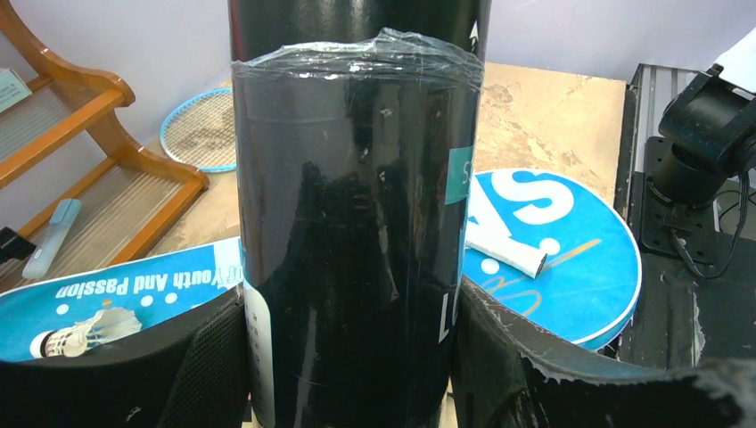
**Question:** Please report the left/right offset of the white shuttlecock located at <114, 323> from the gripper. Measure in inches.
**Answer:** 9.6 inches to the left

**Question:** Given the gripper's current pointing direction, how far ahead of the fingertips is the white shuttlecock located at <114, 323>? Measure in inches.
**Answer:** around 3.4 inches

